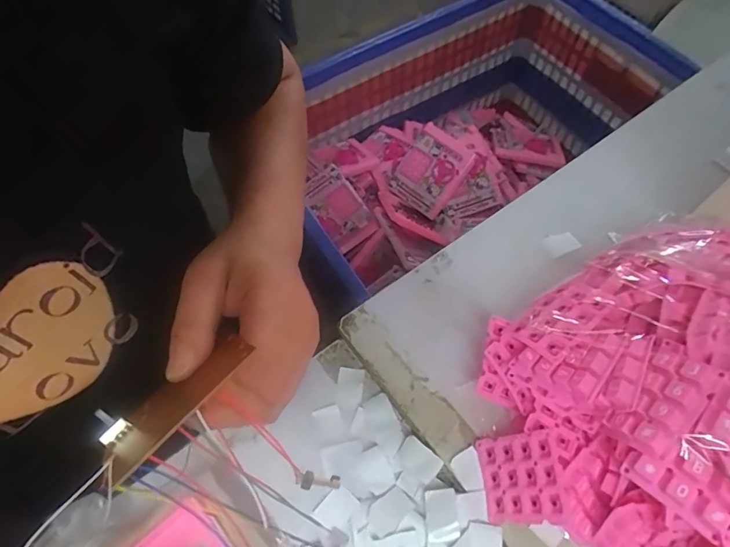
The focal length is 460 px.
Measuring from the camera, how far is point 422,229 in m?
0.884

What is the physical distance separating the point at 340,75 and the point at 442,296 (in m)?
0.741

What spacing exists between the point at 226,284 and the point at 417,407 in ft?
0.560

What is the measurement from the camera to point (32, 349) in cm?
24.0

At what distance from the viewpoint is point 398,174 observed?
38.26 inches

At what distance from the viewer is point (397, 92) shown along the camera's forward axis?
1.022m

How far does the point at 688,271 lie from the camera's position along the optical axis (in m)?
0.271

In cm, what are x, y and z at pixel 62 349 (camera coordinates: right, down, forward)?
(-16.7, 4.2, 25.2)

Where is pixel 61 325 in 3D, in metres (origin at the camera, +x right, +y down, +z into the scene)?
(-0.163, 0.028, 0.245)

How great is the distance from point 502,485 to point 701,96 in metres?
0.462

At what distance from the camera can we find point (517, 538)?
29.1 cm

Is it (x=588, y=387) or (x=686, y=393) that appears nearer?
(x=686, y=393)

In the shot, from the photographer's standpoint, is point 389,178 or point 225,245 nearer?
point 225,245

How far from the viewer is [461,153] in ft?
3.013

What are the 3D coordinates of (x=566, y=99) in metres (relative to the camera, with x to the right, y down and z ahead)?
(0.482, -0.414, 1.089)

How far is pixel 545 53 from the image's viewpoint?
105.5 cm

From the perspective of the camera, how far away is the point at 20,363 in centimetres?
23.9

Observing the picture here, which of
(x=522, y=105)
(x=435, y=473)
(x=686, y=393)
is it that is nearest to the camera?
(x=686, y=393)

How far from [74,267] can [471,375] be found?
0.263 meters

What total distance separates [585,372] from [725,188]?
0.174 metres

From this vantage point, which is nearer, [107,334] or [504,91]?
[107,334]

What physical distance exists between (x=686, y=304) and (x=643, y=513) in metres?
0.123

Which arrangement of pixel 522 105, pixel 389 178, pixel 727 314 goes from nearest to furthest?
1. pixel 727 314
2. pixel 389 178
3. pixel 522 105
